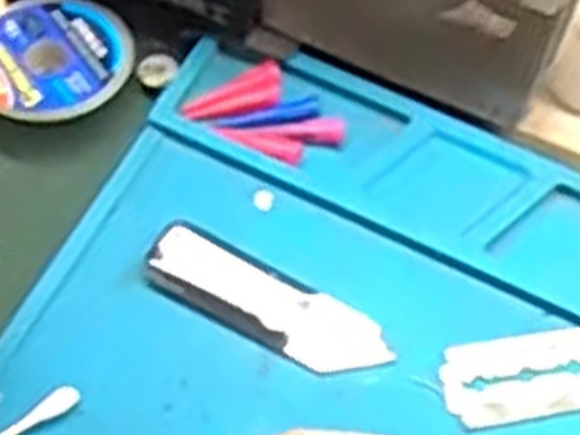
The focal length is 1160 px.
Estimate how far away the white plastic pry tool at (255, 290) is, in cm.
30.1
